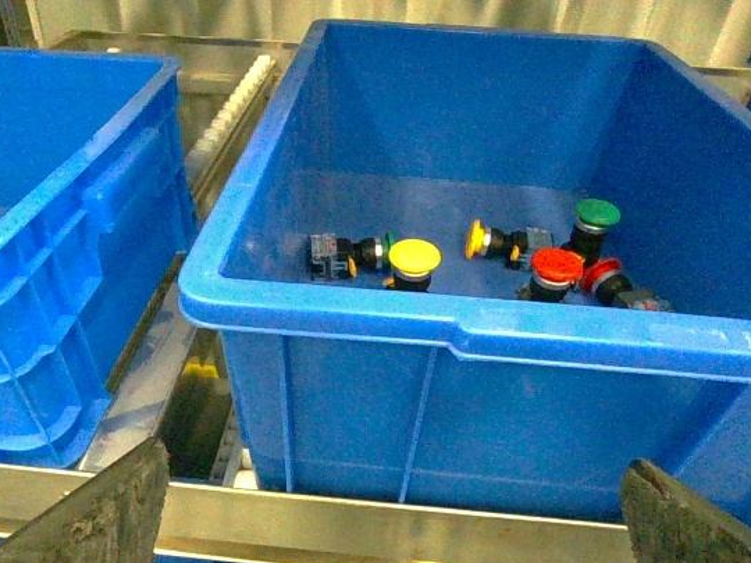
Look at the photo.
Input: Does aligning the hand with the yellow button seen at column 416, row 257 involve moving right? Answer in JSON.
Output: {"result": true}
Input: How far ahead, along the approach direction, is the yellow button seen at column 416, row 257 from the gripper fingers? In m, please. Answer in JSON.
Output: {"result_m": 0.340}
